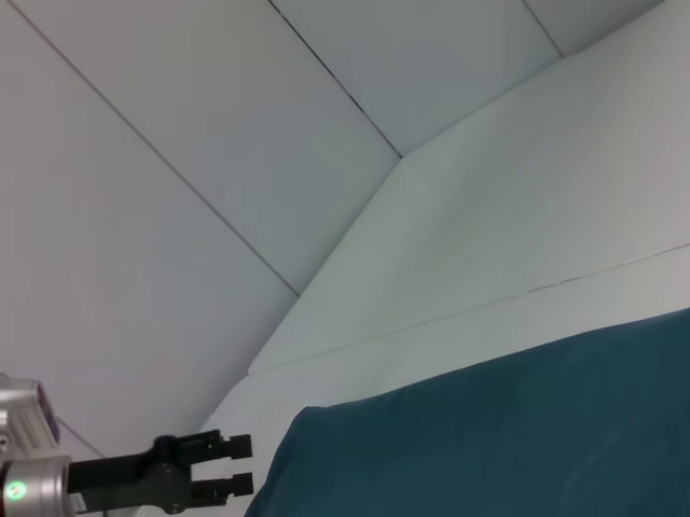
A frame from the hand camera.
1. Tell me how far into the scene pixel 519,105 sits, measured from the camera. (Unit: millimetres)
1050 millimetres
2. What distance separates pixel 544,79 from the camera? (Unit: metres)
1.055 metres
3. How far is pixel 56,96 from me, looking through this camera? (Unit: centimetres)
99.5 centimetres
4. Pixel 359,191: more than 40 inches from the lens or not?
Yes
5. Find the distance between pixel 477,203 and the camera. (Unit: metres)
0.845 metres
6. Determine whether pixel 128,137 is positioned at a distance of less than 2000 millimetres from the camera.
Yes
